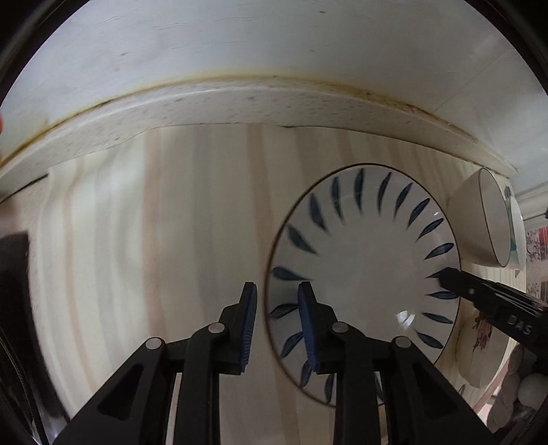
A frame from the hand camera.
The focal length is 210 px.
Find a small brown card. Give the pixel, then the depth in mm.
I can't tell, because I don't see any small brown card.
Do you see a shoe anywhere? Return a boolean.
false
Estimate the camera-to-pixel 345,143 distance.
166 millimeters
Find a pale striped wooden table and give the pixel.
171,239
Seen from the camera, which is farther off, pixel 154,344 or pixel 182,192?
pixel 182,192
